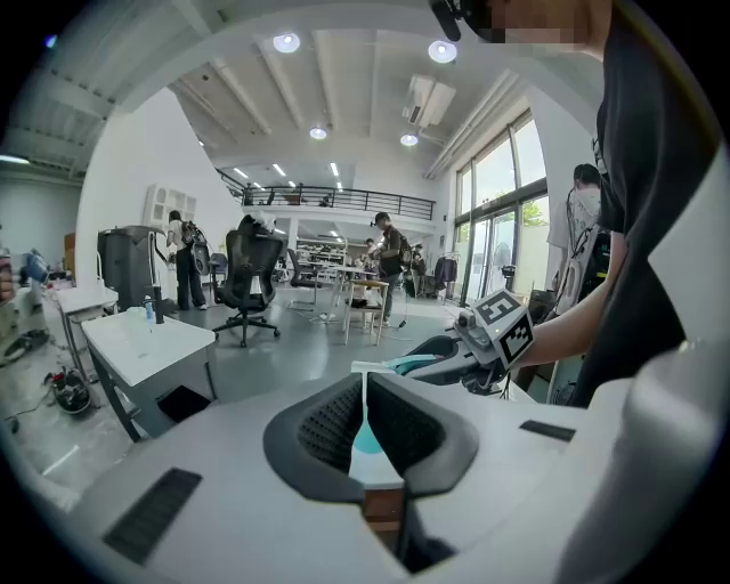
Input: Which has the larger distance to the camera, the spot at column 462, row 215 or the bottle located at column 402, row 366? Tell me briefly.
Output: The spot at column 462, row 215 is more distant.
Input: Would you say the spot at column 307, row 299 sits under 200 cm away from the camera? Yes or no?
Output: no
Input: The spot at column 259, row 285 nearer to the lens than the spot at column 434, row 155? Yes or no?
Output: yes
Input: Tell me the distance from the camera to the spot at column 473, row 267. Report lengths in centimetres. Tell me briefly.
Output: Its depth is about 426 cm.
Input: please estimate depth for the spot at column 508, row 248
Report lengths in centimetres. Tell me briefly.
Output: That's 305 cm.
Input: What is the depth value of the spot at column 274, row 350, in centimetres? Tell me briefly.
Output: The spot at column 274, row 350 sits about 145 cm away.
